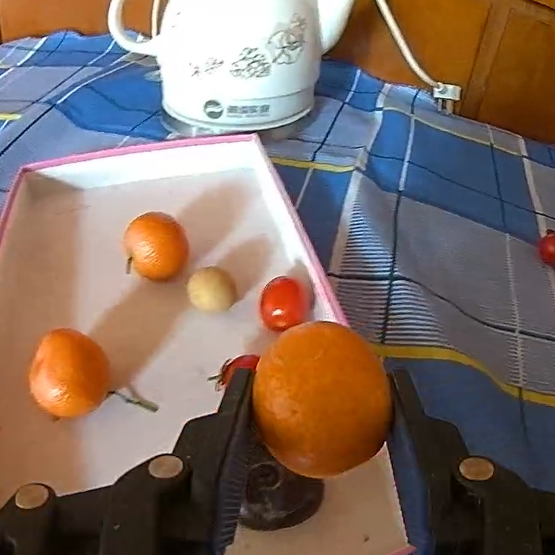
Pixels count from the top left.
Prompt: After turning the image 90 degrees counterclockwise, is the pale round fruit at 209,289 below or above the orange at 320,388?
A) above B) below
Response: B

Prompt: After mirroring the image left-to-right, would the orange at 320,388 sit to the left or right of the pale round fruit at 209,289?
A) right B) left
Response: B

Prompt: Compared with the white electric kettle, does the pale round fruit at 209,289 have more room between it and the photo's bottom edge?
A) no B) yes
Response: A

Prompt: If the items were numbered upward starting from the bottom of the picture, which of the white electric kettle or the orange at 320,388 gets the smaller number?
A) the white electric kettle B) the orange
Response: B

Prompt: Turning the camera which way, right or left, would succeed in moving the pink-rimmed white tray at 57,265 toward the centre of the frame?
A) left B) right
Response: A

